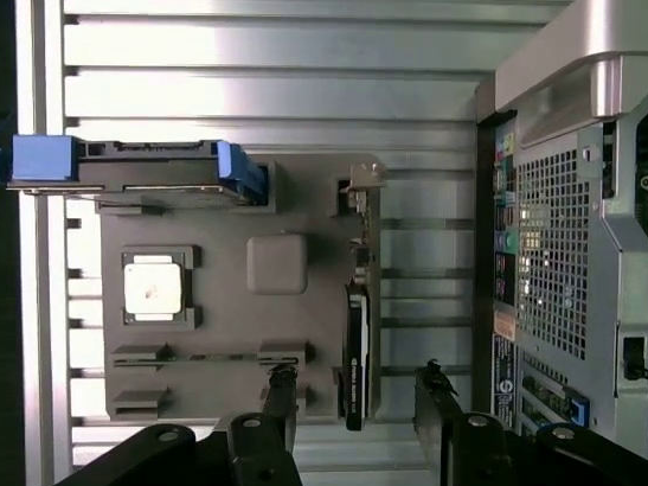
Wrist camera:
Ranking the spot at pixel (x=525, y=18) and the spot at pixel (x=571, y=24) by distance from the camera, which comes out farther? The spot at pixel (x=525, y=18).
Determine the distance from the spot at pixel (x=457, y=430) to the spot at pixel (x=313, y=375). ~0.280 m.
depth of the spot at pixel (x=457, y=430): ~0.100 m.
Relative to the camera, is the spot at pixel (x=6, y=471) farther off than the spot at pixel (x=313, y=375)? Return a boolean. True
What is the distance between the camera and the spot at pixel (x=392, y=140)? ~0.369 m.
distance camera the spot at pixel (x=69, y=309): ~0.376 m.
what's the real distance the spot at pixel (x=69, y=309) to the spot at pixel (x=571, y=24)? ~0.392 m.
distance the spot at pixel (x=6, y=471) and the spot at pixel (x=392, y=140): ~1.446 m.
